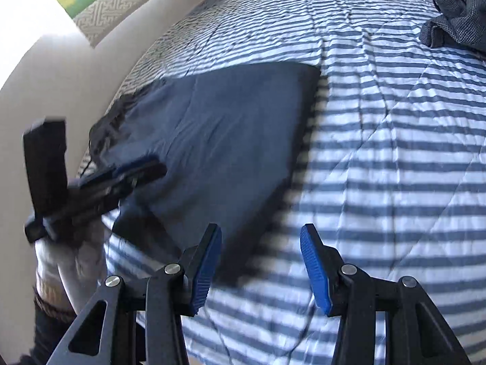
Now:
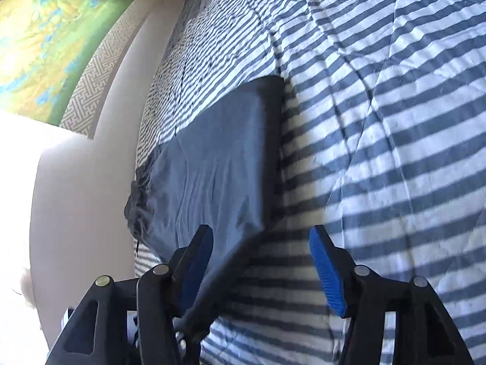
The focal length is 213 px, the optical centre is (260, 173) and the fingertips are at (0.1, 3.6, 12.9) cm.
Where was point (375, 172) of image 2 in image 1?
[377, 159]
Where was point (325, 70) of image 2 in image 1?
[359, 83]
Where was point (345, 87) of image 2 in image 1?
[371, 100]
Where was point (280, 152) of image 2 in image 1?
[306, 123]
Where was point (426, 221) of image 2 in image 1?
[408, 200]
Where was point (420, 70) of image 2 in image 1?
[425, 113]
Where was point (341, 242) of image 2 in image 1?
[342, 198]
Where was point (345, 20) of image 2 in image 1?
[385, 61]
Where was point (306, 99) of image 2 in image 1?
[337, 94]
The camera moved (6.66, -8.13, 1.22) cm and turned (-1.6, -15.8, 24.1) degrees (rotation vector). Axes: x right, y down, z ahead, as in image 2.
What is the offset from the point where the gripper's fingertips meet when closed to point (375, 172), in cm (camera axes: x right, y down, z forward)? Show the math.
Match in image 1: (377, 159)
Lens distortion: too large to triangulate
Estimated depth ≈ 15.0 cm
Right of the camera ≈ 9.0 cm
Down from the camera ≈ -0.1 cm
From the fingertips = (right, down, depth) − fingertips = (9.0, -0.1, 15.0) − (0.1, 3.6, 12.9) = (8.9, -3.7, 2.1) cm
Would the fingertips close on that exact spot? no
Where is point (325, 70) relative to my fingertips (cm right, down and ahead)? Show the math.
Match in image 1: (359, 83)
Lens distortion: too large to triangulate
Estimated depth ≈ 19.9 cm
Right of the camera ≈ 6.9 cm
Down from the camera ≈ -10.9 cm
From the fingertips = (right, down, depth) − fingertips = (6.9, -10.9, 19.9) − (0.1, 3.6, 12.9) = (6.8, -14.5, 7.0) cm
Would the fingertips close on that exact spot? no
